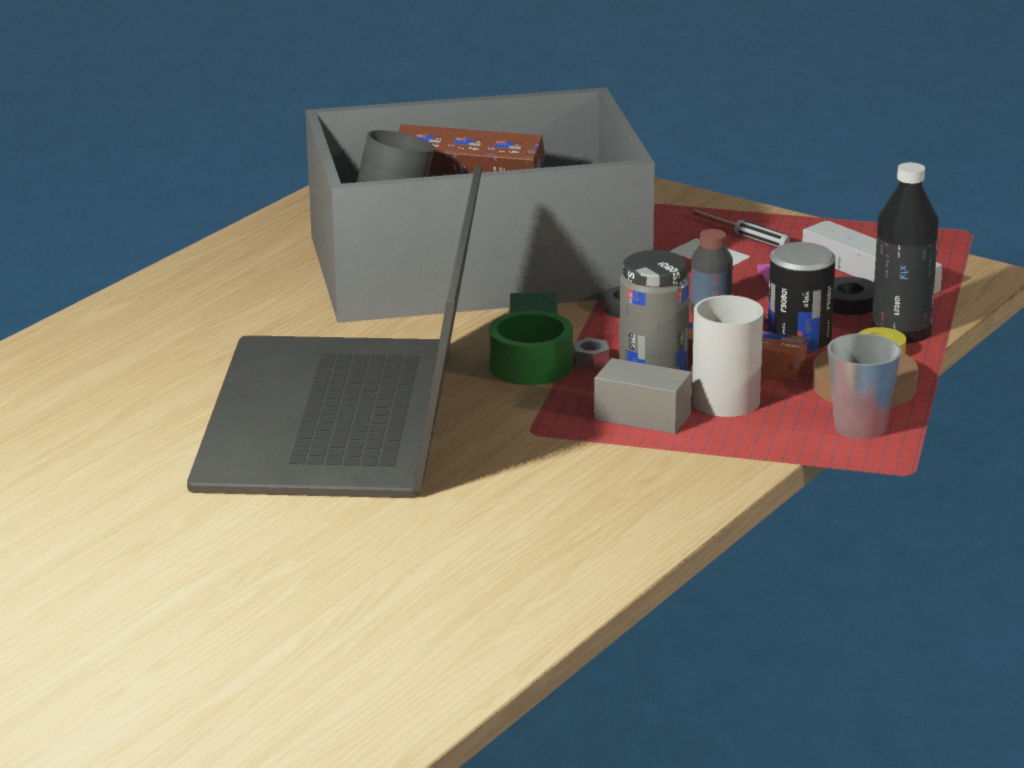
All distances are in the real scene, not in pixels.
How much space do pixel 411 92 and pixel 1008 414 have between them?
1997mm

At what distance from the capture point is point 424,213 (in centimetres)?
307.6

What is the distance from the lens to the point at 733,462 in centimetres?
279.9

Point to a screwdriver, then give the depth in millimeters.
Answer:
(750, 230), 3313 millimeters

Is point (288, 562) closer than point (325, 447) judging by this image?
Yes

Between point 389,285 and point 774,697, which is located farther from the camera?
point 774,697

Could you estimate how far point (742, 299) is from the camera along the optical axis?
290.3 centimetres

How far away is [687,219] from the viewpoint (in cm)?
338.3

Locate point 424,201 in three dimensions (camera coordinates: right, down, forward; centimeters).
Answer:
(-10.1, -21.1, 306.9)

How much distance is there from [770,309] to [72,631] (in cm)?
93.8

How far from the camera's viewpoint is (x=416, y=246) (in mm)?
3092

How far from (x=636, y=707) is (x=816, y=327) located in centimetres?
102.0

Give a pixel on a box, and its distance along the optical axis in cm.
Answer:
(642, 395), 285.1 cm

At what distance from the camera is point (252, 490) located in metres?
2.742

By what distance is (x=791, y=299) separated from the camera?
299.9 centimetres

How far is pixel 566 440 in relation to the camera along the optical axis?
112.07 inches

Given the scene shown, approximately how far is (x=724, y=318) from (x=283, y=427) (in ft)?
1.636

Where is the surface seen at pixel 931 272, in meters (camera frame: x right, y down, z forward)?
(0.479, -0.127, 3.026)

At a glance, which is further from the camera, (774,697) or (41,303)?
(41,303)
